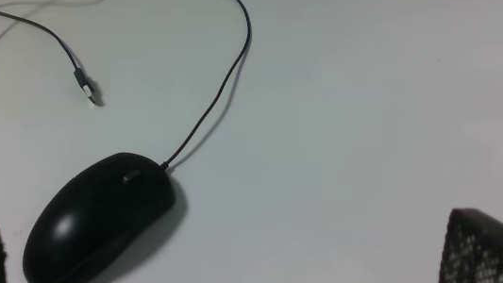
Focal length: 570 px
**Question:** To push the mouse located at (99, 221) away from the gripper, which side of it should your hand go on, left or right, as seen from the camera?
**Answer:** right

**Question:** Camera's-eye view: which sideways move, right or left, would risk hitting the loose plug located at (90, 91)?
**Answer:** left

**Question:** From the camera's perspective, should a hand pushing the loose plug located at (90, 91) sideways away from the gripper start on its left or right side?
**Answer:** right

